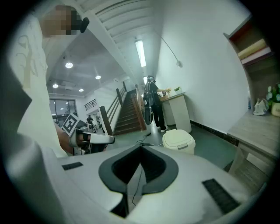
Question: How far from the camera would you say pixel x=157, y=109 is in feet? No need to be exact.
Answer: The camera is 5 feet from pixel x=157, y=109.

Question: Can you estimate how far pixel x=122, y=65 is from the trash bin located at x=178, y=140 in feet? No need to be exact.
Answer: Close to 9 feet.

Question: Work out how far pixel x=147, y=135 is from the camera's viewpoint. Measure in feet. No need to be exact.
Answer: Around 6 feet.

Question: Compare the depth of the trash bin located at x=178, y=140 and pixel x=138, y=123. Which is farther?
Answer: pixel x=138, y=123

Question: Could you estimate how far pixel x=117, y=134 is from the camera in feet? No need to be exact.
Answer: It's 9 feet away.

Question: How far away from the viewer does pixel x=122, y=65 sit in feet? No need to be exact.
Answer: I'd say 7 feet.

